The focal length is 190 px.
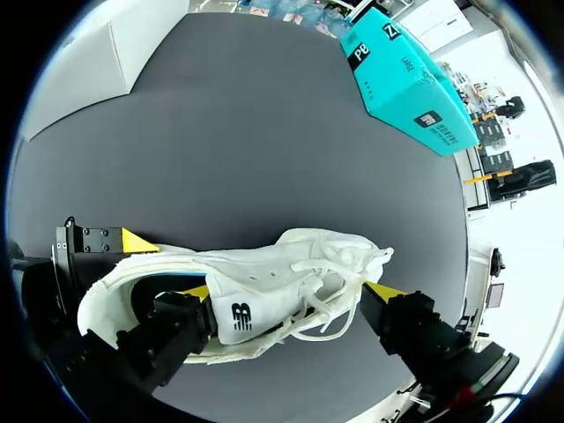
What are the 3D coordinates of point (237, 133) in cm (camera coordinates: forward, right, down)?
(19.7, -6.9, -9.9)

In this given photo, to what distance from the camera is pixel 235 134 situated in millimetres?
196

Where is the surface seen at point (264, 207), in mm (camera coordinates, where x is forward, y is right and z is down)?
(202, -34, -10)

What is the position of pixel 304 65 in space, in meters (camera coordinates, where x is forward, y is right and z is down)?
(0.253, 0.017, -0.275)

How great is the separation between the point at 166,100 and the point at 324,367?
43.6cm

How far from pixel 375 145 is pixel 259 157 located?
8.41 inches

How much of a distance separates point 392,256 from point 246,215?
0.807 feet

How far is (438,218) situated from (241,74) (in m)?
0.53

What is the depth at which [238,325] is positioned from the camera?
0.09 meters

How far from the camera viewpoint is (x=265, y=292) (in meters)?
0.10

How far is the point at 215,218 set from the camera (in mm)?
180

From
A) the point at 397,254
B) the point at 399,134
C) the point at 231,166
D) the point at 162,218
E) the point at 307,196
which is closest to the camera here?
the point at 162,218

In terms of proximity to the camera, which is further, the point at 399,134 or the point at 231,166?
the point at 399,134

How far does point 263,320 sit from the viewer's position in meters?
0.09

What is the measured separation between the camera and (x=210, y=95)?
0.18 metres

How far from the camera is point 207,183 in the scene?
179 mm

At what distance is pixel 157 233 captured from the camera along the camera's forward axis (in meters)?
0.15

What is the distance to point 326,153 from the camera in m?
0.24

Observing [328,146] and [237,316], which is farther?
[328,146]

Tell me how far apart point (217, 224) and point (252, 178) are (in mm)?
64

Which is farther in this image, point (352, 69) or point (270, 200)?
point (352, 69)

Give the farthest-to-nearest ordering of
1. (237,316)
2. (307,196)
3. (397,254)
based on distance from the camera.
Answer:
(397,254) → (307,196) → (237,316)

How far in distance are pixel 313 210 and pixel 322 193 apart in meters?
0.03
